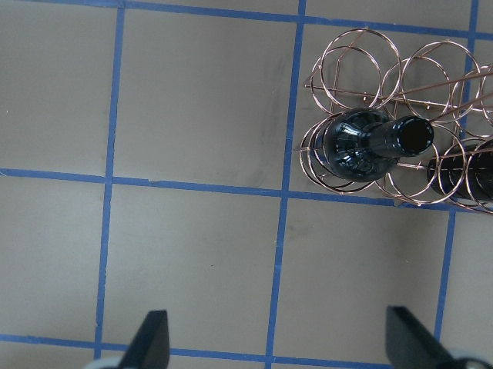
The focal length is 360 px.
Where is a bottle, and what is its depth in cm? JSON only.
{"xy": [363, 144], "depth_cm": 30.8}
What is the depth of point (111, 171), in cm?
49.6
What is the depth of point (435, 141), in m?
0.494
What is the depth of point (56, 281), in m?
0.505
